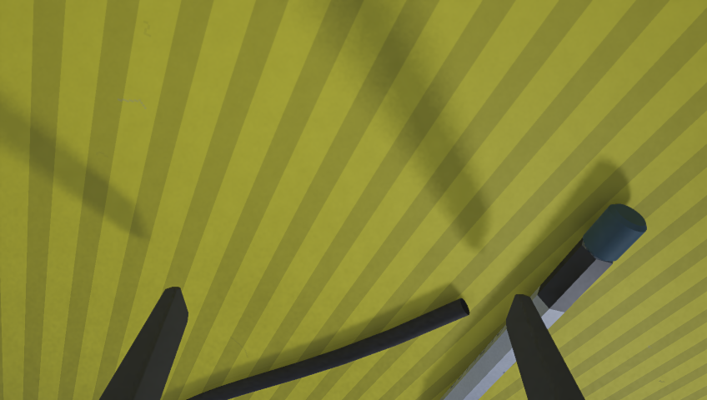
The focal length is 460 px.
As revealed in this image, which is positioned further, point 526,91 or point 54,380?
point 54,380

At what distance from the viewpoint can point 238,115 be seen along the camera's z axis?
0.099 m

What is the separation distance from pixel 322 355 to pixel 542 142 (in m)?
0.098

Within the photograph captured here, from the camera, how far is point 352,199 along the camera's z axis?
113 mm

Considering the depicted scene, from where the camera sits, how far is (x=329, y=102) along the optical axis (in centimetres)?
9.7

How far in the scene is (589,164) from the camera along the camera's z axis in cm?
10.5

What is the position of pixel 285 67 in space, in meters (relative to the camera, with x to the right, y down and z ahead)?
(-0.014, -0.027, 0.092)

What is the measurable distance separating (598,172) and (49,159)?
12.8 cm

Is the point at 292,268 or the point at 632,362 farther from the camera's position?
the point at 632,362

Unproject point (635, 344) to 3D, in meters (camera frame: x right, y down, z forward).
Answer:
(0.092, 0.047, 0.149)

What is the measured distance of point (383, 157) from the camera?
105mm

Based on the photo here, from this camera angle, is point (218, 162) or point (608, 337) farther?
point (608, 337)

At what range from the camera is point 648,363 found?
15.6 cm

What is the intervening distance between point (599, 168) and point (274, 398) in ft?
0.459

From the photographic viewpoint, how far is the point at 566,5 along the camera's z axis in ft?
0.274

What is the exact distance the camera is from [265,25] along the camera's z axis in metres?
0.087

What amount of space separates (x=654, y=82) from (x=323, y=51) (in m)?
0.067
